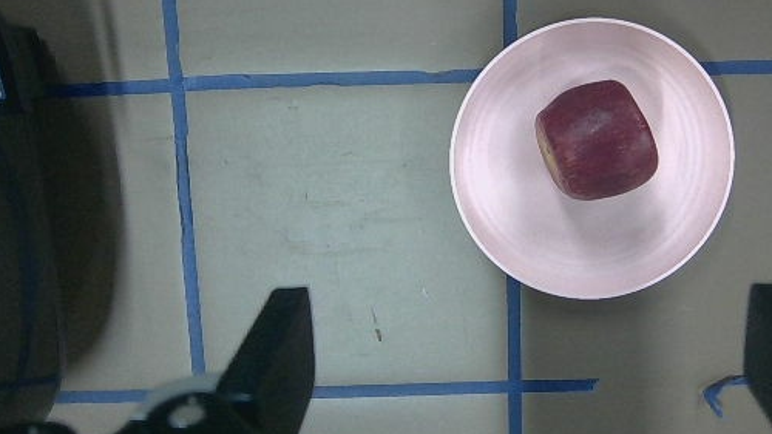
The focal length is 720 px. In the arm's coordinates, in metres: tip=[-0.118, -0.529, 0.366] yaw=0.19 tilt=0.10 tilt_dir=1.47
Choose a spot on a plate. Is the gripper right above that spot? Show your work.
Plate: pixel (587, 246)
Spot straight below the gripper: (489, 130)
Error right in the image ≈ 0.071 m
Error up in the image ≈ -0.087 m
Image right, in the arm's axes = (cos(yaw), sin(yaw)) = (cos(0.19), sin(0.19)) = (0.982, 0.189)
Image up, in the arm's axes = (-sin(yaw), cos(yaw)) = (-0.189, 0.982)
Move = error right · image right + error up · image up = 0.071 · (0.982, 0.189) + (-0.087) · (-0.189, 0.982) = (0.086, -0.072) m
Target = tip + move = (-0.118, -0.529) + (0.086, -0.072) = (-0.032, -0.601) m
Length of the move = √(0.086² + (-0.072)²) = 0.112 m
Lined up (within 0.02 m)? 0.112 ≥ 0.02, so no
